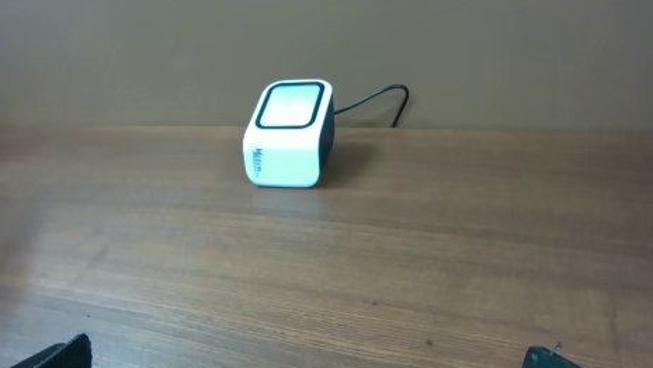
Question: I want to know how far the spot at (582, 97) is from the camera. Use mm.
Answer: 552 mm

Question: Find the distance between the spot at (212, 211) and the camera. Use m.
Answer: 0.492 m

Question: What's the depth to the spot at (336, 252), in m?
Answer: 0.409 m

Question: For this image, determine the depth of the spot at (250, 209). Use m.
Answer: 0.487 m

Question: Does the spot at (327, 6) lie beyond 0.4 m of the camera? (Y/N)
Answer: Y

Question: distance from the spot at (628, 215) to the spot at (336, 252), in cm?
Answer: 25.8 cm

